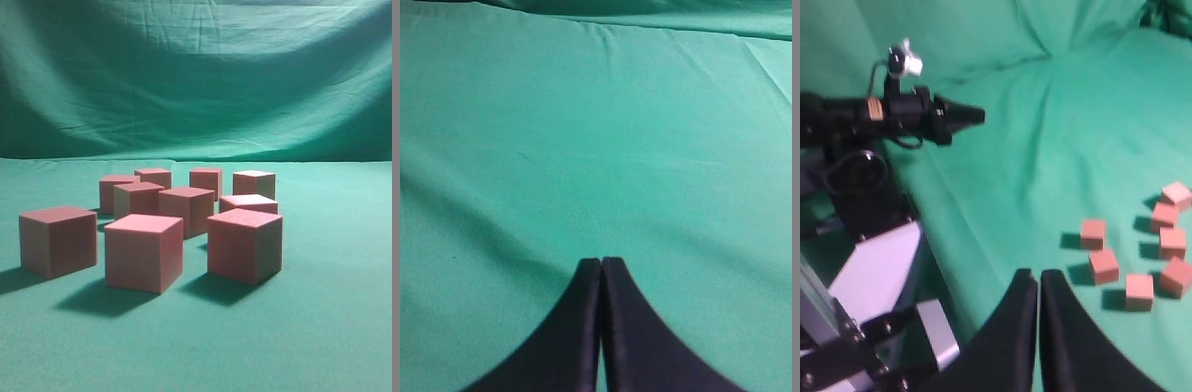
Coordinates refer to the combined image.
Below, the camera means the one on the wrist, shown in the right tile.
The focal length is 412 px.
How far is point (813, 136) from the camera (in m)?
0.523
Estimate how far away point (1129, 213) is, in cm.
58.3
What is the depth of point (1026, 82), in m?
0.945
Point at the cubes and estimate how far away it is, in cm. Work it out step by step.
Pixel: (1172, 241)
Opposite edges: (1159, 243), (1185, 243)
Size in the image = 1185 - 1159 = 26 px
True size ≈ 3.0 cm
Depth = focal length × true size / size in the image = 412 × 3.0 / 26 = 47.5 cm
